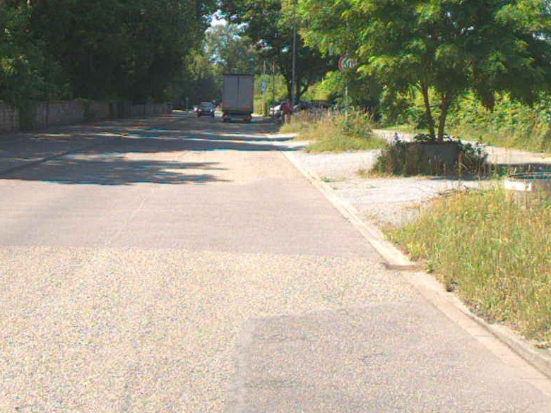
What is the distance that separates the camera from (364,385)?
20.5 feet

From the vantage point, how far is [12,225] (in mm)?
13550

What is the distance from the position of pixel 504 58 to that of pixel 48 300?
15.4 metres

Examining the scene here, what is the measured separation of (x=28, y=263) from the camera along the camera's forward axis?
1050cm

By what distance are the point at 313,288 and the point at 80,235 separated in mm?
3990

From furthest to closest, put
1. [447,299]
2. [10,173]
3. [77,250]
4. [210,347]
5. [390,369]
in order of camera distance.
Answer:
[10,173] > [77,250] > [447,299] > [210,347] > [390,369]

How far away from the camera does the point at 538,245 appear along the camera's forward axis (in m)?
8.07

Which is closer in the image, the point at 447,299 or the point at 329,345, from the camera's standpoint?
the point at 329,345

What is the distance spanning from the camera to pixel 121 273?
10.0 metres

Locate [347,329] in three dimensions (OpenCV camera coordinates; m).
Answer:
(0.48, 0.79, 7.84)

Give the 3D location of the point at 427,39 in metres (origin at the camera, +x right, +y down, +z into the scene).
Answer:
(2.99, -3.14, 22.45)

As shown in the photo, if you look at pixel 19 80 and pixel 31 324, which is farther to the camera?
pixel 19 80

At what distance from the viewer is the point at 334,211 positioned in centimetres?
1743

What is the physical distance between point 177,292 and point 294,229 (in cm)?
560

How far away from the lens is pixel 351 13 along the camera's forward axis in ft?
77.7

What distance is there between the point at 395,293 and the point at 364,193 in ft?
36.0

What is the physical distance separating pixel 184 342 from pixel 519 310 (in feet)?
8.14

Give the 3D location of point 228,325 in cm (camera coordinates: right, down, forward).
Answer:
(-32, 77, 787)

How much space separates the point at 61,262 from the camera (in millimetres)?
10566

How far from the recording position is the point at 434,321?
822 cm

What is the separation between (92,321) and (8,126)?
4008cm

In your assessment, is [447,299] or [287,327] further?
[447,299]

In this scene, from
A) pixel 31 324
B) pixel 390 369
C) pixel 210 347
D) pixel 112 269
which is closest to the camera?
pixel 390 369
